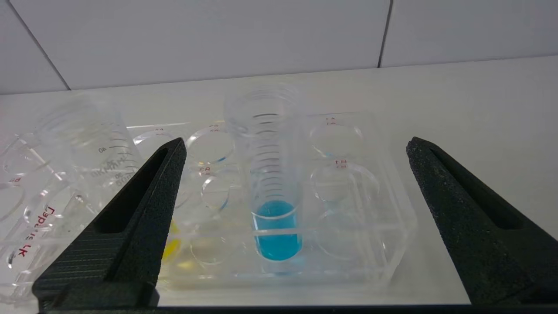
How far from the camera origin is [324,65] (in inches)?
13.75

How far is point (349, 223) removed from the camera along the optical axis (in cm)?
20.7

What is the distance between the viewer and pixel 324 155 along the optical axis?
0.836 ft

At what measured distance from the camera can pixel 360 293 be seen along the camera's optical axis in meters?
0.17

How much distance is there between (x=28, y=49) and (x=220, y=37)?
0.746 feet

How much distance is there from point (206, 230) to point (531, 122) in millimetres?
317

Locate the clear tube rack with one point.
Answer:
(392, 218)

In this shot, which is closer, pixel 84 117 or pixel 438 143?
pixel 438 143

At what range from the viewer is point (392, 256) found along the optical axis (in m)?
0.19

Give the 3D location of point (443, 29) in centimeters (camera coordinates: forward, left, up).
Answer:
(32.2, -19.4, 14.5)

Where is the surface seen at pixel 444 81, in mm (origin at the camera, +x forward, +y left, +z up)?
(325, -196, 86)

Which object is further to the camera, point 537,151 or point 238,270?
point 537,151

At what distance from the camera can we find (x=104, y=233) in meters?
0.07

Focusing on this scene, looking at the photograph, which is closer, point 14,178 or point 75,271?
point 75,271

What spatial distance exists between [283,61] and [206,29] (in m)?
0.10

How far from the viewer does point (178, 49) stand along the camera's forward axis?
332mm

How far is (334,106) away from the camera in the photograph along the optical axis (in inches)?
12.01

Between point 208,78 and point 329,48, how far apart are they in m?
0.15
